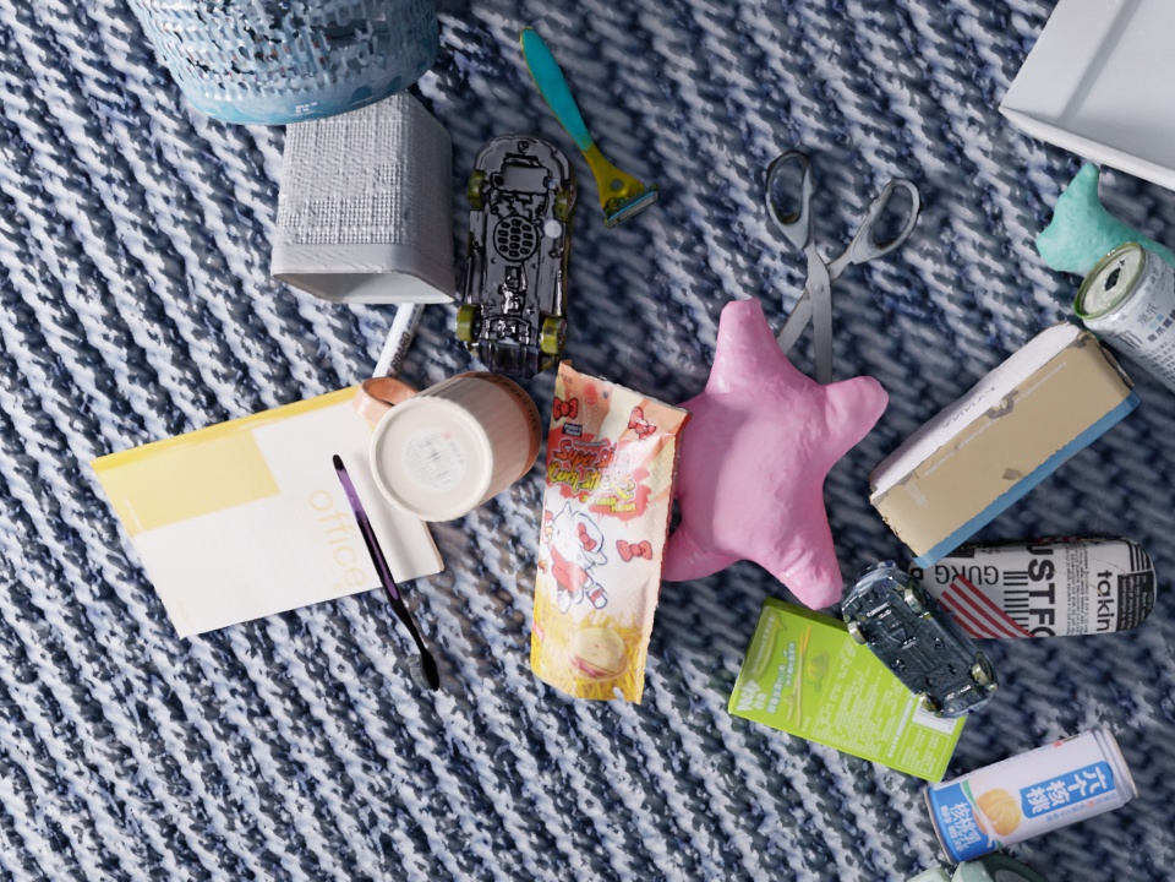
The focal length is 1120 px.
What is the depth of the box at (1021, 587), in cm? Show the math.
Endpoints: (930, 593), (1156, 579)
Real size ≈ 14.9 cm
Size in the image = √((1156 − 930)² + (593 − 579)²) = 226 px
Distance = focal length × real size / size in the image = 1120 × 14.9 / 226 = 73.8 cm
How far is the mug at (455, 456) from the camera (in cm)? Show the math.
Endpoints: (381, 490), (531, 398)
Real size ≈ 11.3 cm
Size in the image = √((531 − 381)² + (490 − 398)²) = 176 px
Distance = focal length × real size / size in the image = 1120 × 11.3 / 176 = 71.9 cm
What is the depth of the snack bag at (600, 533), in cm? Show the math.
Endpoints: (624, 387), (574, 697)
Real size ≈ 20.6 cm
Size in the image = √((624 − 574)² + (697 − 387)²) = 314 px
Distance = focal length × real size / size in the image = 1120 × 20.6 / 314 = 73.5 cm
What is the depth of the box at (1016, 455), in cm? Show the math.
Endpoints: (887, 525), (1110, 353)
Real size ≈ 17.7 cm
Size in the image = √((1110 − 887)² + (525 − 353)²) = 282 px
Distance = focal length × real size / size in the image = 1120 × 17.7 / 282 = 70.3 cm
